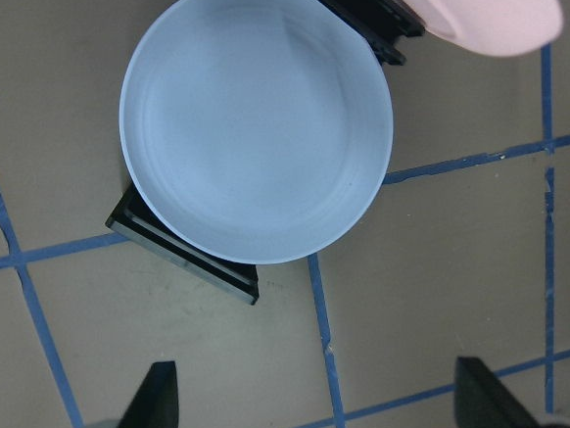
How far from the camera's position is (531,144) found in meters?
0.425

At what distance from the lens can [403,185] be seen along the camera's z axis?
413 millimetres

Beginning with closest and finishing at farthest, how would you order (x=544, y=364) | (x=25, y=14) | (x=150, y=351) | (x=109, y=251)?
(x=25, y=14)
(x=109, y=251)
(x=150, y=351)
(x=544, y=364)

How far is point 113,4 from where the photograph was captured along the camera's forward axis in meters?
0.332

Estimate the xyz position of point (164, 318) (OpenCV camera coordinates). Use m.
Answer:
(-0.107, 0.093, 0.403)

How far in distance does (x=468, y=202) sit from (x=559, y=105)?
0.120m

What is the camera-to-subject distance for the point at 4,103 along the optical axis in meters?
0.333

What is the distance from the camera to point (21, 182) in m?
0.350

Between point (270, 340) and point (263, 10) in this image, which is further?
point (270, 340)

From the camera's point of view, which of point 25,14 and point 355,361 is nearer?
point 25,14

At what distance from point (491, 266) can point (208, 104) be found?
0.314 m

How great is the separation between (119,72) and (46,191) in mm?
110

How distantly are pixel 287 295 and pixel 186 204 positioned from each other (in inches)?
5.41

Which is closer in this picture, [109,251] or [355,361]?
[109,251]

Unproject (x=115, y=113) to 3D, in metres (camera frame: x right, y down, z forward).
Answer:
(-0.133, -0.079, 0.353)

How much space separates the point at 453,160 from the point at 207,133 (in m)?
0.223

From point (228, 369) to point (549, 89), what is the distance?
1.284 ft

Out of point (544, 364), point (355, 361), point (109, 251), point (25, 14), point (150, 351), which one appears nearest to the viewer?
point (25, 14)

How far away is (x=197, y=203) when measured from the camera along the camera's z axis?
1.142 ft

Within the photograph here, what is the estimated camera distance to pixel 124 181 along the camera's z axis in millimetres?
367

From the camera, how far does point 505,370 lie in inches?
19.37

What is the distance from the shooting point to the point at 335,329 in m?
0.440

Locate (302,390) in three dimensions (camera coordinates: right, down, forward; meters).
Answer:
(0.017, 0.174, 0.451)
